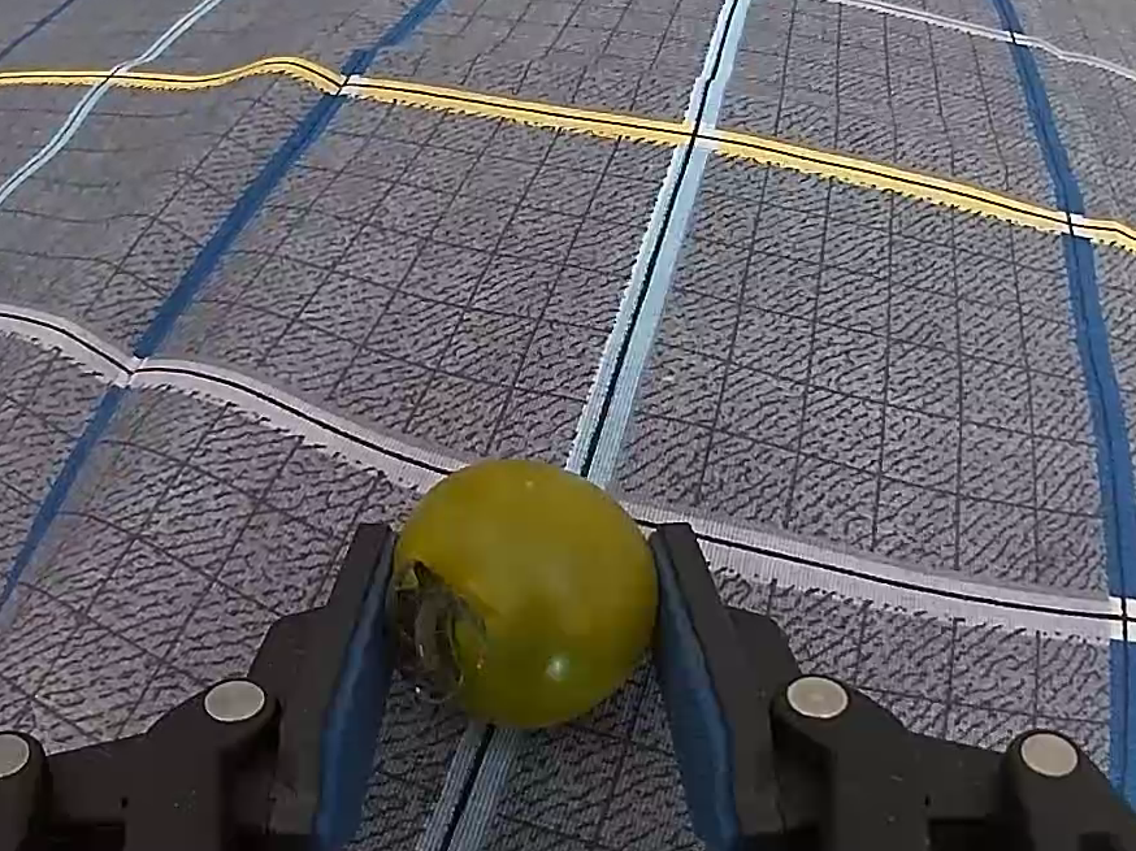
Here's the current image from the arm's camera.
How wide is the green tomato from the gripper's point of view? Probably around 37 millimeters.
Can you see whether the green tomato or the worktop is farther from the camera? That's the worktop.
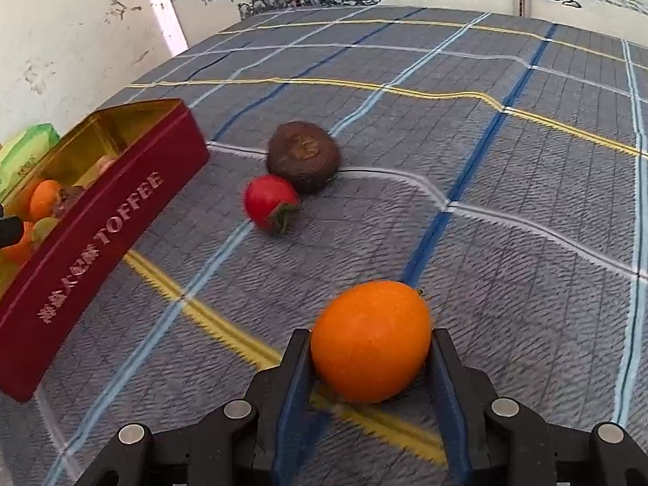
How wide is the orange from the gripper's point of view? Probably around 40 millimeters.
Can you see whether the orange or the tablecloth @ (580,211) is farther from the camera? That's the tablecloth.
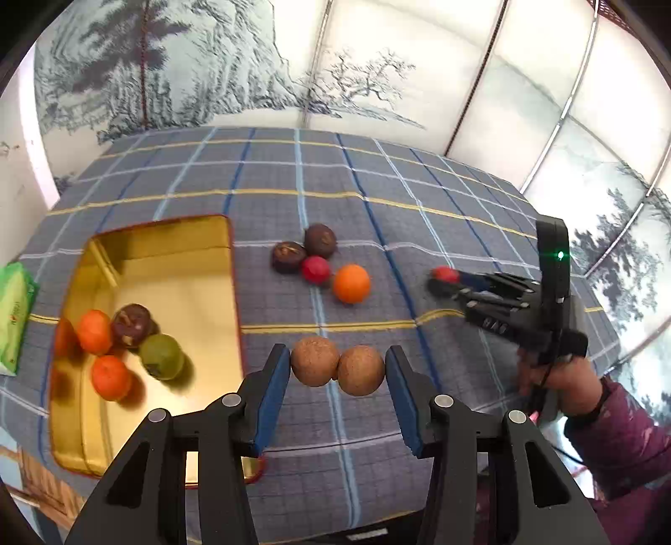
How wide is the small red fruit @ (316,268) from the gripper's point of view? Probably around 31 millimeters.
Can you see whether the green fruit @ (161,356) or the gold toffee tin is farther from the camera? That's the gold toffee tin.
